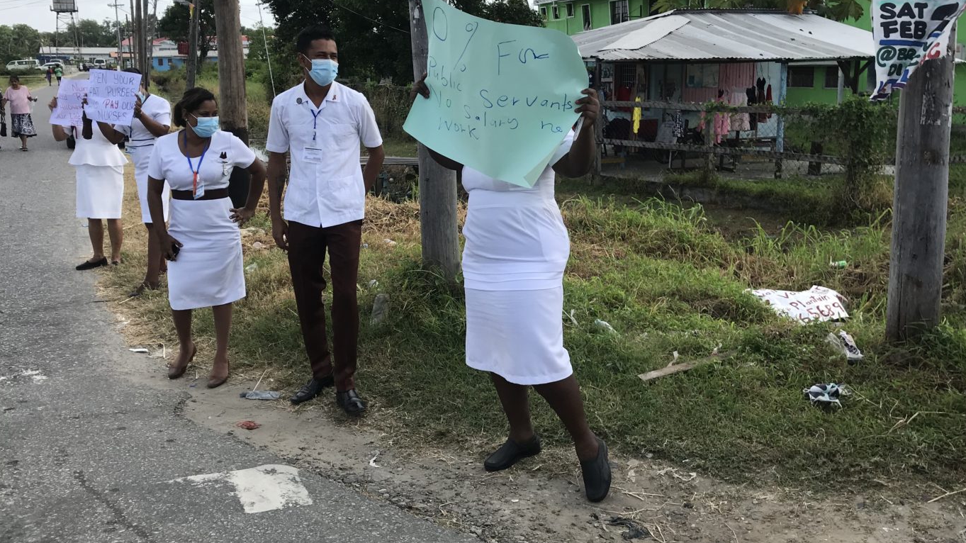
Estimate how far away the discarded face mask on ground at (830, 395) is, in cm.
429.3
